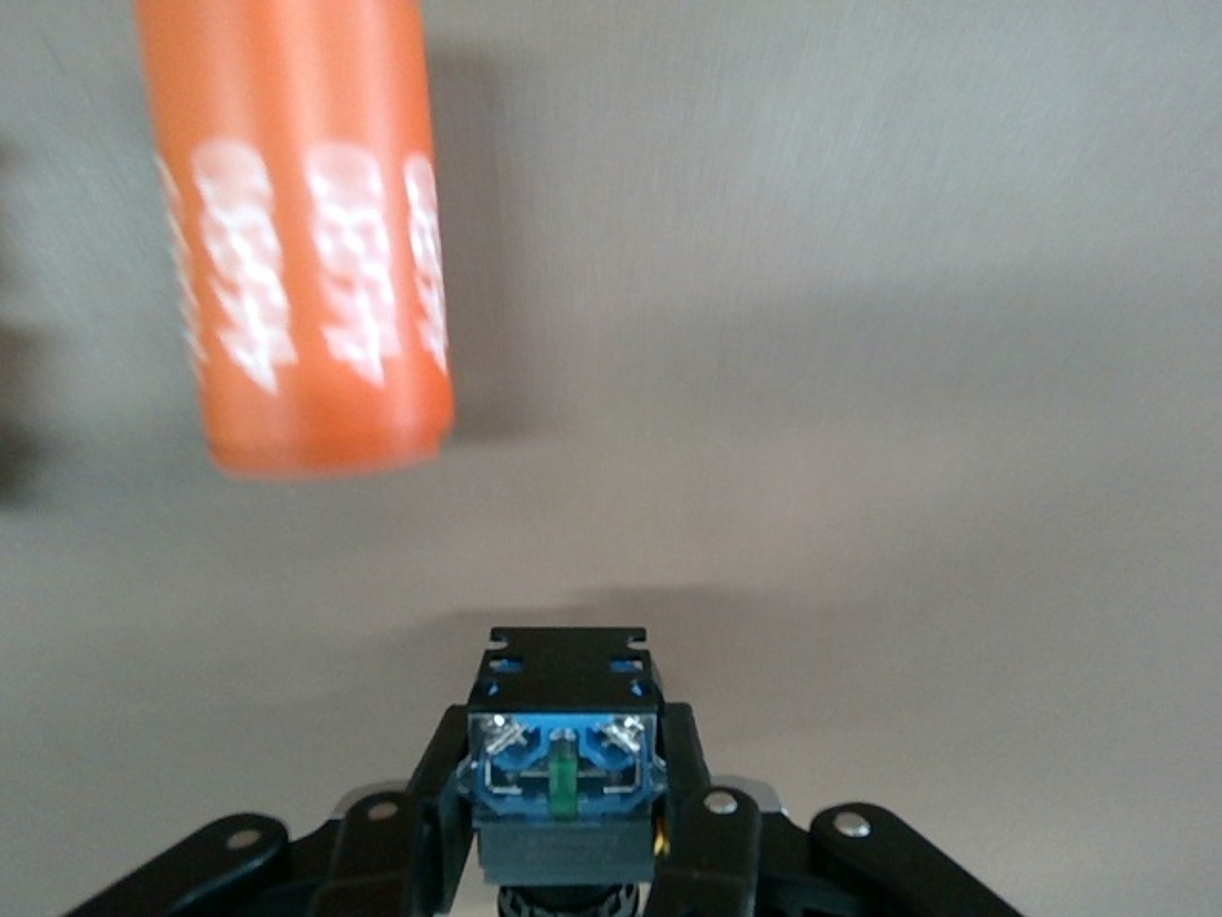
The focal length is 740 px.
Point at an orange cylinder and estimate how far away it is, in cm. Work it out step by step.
Location: (291, 104)
Endpoints: (175, 242), (435, 220)
Size in the image = sqrt((435 - 175)**2 + (242 - 220)**2) = 261 px
Actual size ~ 4.3 cm
Depth = focal length * actual size / size in the image = 740 * 4.3 / 261 = 12.2 cm
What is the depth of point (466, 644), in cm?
18.1
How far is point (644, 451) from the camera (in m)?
0.174
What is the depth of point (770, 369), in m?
0.172
